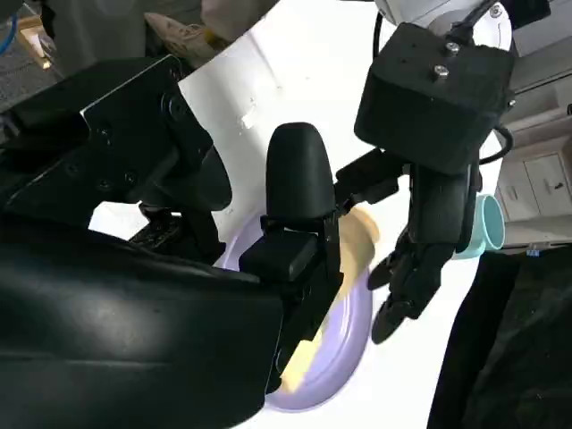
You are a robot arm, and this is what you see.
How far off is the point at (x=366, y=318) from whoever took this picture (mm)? approximately 385 mm
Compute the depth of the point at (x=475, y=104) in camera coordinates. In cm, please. approximately 12.9 cm
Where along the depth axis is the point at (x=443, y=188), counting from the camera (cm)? approximately 17.8 cm
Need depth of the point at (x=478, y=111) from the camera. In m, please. approximately 0.128 m
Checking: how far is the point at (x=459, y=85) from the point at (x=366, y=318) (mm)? approximately 299 mm
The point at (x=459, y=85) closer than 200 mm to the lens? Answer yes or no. yes
